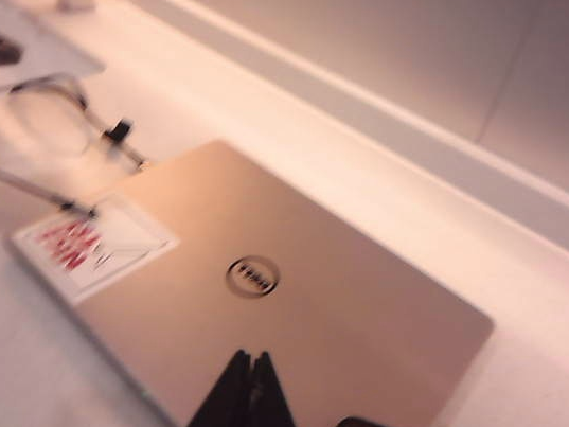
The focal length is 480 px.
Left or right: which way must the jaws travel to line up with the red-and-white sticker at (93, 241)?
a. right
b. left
b

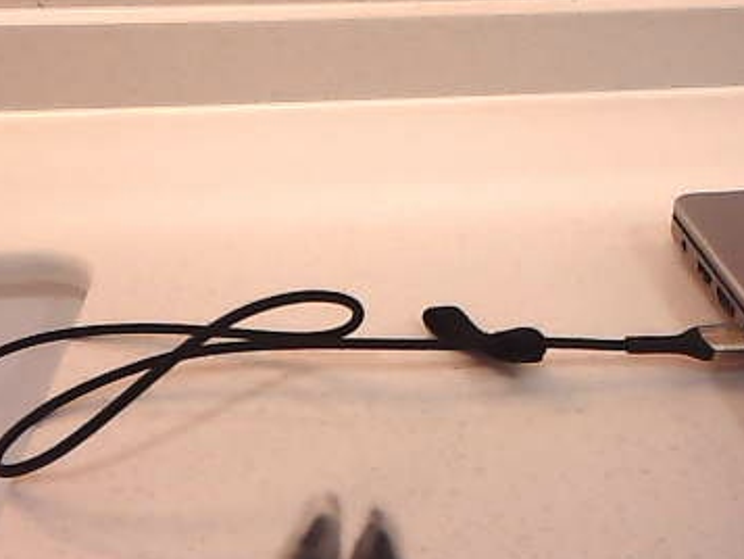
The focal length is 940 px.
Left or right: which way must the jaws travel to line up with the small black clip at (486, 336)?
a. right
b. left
a

